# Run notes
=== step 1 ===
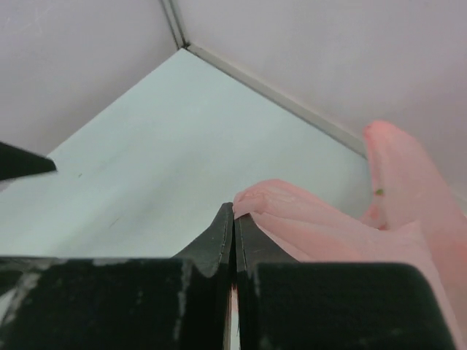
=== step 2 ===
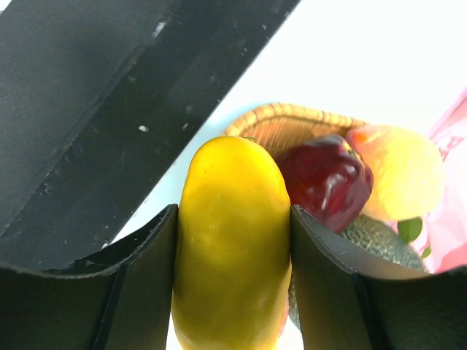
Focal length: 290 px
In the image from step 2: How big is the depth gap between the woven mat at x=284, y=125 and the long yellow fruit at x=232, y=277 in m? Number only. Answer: 0.104
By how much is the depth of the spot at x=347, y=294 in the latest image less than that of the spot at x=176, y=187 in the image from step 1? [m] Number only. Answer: 0.455
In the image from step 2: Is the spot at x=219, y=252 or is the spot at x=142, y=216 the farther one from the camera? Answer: spot at x=142, y=216
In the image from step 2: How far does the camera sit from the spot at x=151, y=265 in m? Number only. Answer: 0.093
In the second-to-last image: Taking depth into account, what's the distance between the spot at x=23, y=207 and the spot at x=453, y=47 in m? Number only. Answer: 0.724
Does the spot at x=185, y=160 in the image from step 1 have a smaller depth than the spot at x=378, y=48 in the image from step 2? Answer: no
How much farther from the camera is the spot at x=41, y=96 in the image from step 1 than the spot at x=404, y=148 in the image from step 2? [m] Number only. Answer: 0.380
